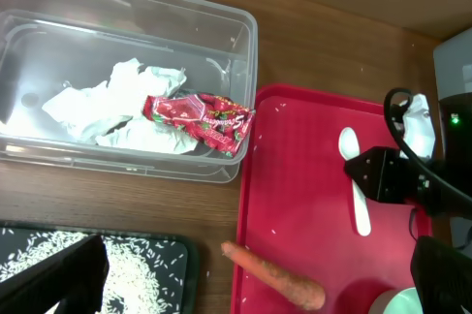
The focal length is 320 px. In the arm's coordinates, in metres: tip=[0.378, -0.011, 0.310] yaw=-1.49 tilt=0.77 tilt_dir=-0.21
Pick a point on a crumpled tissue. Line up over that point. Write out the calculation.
Crumpled tissue: pixel (111, 110)
Spot straight below the gripper: (192, 233)
Offset right in the picture ≈ -0.104 m
Offset up in the picture ≈ 0.137 m
Picture right, in the arm's axes = (cos(yaw), sin(yaw)) = (cos(-1.49), sin(-1.49)) = (0.081, -0.997)
Picture up, in the arm's axes = (-sin(yaw), cos(yaw)) = (0.997, 0.081)
Move = offset right × picture right + offset up × picture up = -0.104 × (0.081, -0.997) + 0.137 × (0.997, 0.081) = (0.128, 0.115) m
Target = tip + move = (0.378, -0.011) + (0.128, 0.115) = (0.506, 0.104) m
Length of the move = √(0.128² + 0.115²) = 0.172 m
Lined up before the move (within 0.02 m)? 0.172 ≥ 0.02, so no
